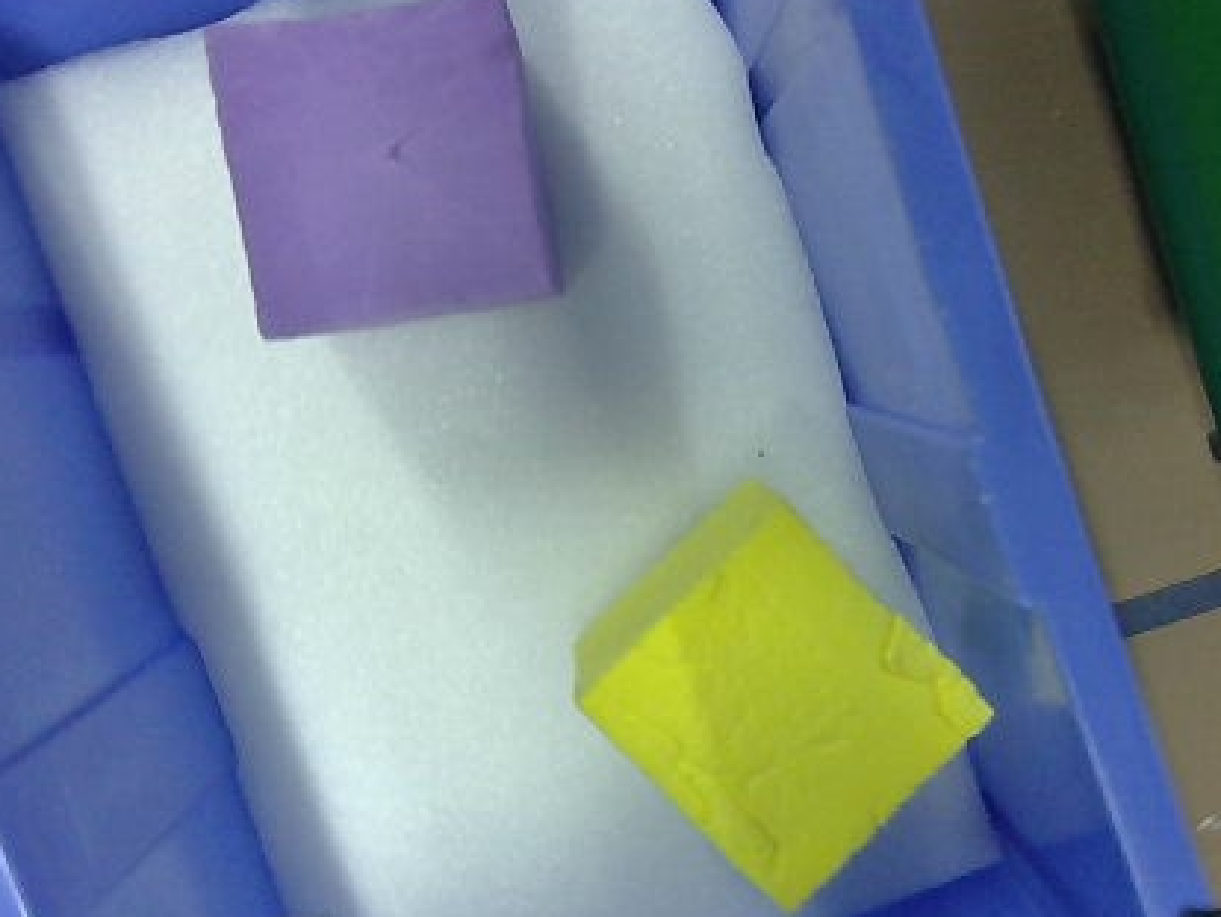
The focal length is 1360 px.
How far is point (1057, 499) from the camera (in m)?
0.223
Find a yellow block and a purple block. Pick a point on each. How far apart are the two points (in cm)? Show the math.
Yellow block: at (780, 688), depth ≈ 27.1 cm
Purple block: at (387, 157), depth ≈ 26.3 cm
Gap in the image plane ≈ 12.9 cm
Depth gap = 27.1 - 26.3 = 0.8 cm
Straight-line distance = sqrt(gap in the image plane^2 + depth gap^2) = sqrt(12.9^2 + 0.8^2) = 12.9 cm
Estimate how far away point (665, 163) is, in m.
0.323
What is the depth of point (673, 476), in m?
0.328
